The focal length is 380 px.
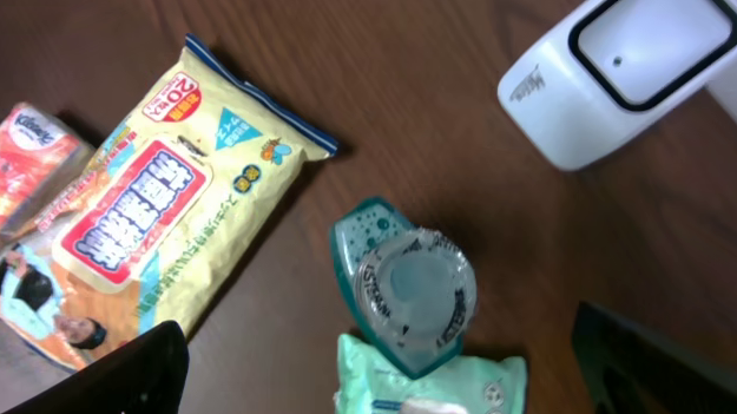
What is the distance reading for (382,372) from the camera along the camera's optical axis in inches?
9.15

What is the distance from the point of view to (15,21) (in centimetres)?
28.0

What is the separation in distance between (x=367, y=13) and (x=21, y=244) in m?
0.287

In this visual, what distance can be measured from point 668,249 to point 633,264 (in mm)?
33

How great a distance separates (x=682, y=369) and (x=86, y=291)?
0.882 feet

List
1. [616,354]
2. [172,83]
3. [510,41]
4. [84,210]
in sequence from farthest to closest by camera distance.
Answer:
[510,41] > [172,83] > [84,210] > [616,354]

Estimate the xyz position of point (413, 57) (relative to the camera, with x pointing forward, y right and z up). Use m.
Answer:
(0.307, 0.036, 0.121)

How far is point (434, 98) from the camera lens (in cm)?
30.2

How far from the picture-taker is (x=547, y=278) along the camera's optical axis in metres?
0.284

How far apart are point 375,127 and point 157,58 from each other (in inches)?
6.81

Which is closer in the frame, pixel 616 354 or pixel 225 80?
pixel 616 354

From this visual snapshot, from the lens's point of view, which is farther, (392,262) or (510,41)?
(510,41)

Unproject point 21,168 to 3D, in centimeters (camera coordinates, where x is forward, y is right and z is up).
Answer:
(23.7, -21.7, 2.4)

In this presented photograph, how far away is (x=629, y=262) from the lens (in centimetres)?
29.3

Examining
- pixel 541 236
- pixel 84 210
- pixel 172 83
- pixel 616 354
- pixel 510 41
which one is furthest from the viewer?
pixel 510 41

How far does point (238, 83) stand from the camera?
0.263 metres

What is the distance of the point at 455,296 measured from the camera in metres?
0.100

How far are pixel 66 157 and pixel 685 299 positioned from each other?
1.480ft

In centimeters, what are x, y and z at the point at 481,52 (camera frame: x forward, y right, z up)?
(31.4, 9.3, 12.7)

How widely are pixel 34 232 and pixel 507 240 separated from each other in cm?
31.1

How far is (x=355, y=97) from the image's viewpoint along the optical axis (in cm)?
29.6

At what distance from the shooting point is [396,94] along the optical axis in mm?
300

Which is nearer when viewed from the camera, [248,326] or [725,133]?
[248,326]
